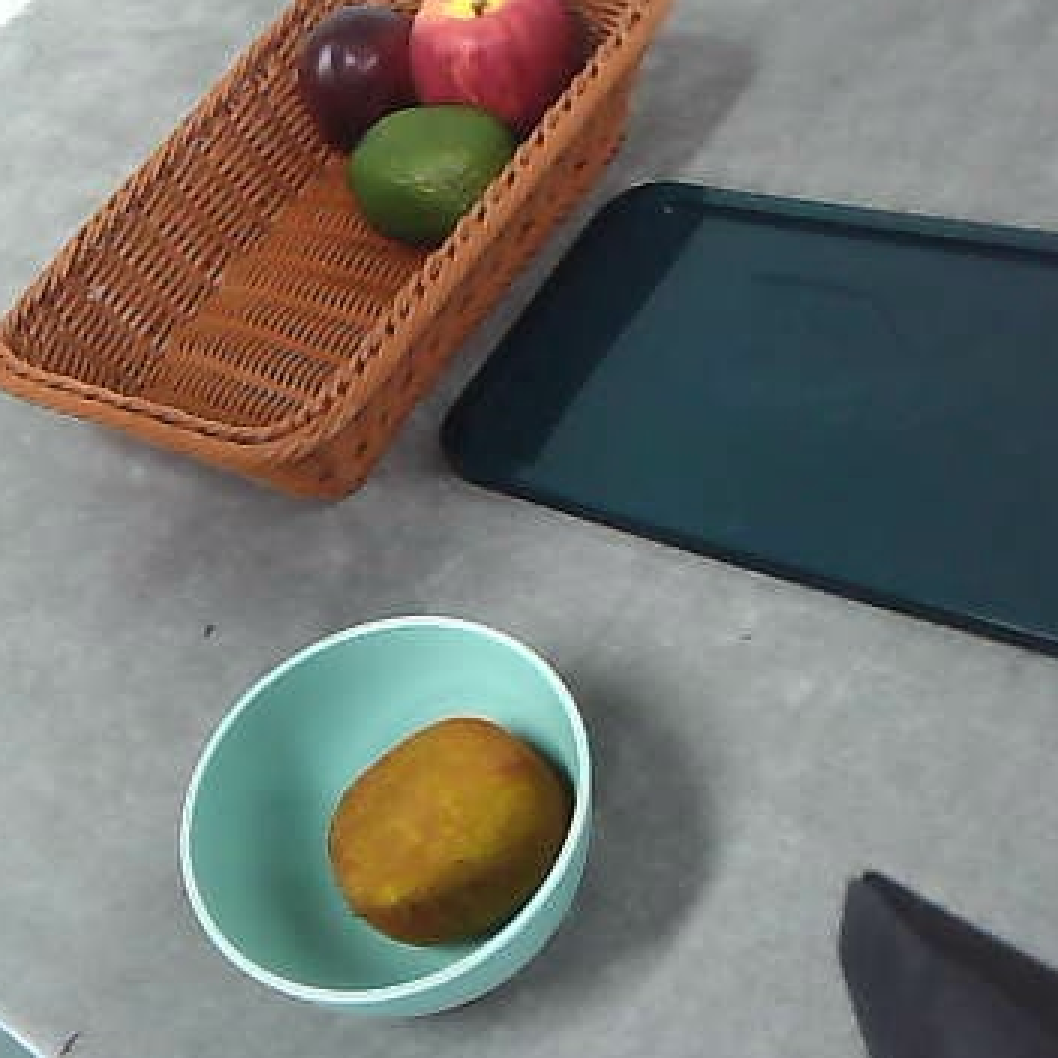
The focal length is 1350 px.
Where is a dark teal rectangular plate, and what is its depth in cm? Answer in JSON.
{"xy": [891, 419], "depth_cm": 45.4}
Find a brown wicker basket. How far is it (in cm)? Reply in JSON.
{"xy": [259, 299], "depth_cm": 60.7}
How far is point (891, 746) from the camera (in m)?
0.390
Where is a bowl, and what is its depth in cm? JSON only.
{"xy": [275, 825], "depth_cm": 41.5}
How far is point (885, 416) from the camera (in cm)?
45.5
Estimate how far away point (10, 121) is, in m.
0.815
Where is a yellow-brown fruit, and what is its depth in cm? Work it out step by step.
Location: (449, 831)
Edge pixels: (371, 924), (525, 739)
Apparent size = √((525 - 371)² + (924 - 739)²) = 241 px
Actual size ≈ 6.8 cm
Distance from the camera = focal length · actual size / apparent size = 1350 · 6.8 / 241 = 38.1 cm
